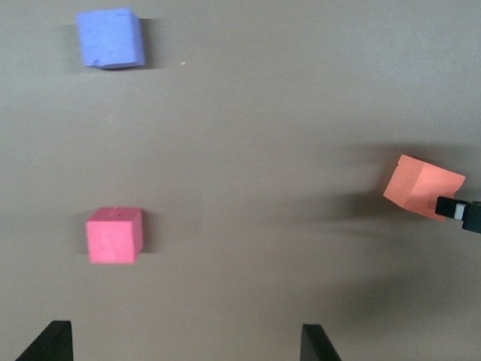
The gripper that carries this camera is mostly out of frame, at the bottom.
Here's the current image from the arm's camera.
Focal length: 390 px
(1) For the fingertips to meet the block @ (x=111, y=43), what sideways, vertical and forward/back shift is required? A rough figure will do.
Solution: 105 millimetres left, then 216 millimetres up, then 302 millimetres forward
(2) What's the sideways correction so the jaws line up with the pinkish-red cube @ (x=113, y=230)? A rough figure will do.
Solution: 117 millimetres left
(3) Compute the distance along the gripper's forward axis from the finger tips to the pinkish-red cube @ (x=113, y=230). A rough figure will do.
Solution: roughly 341 millimetres
